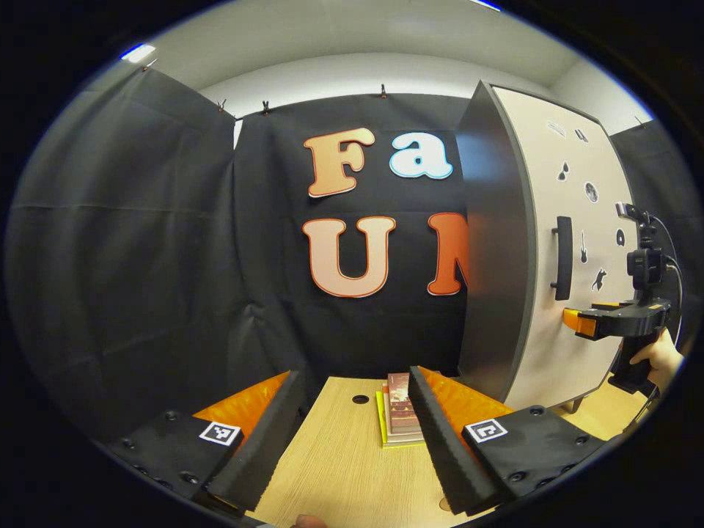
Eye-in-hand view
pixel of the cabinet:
x=500, y=249
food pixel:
food not visible
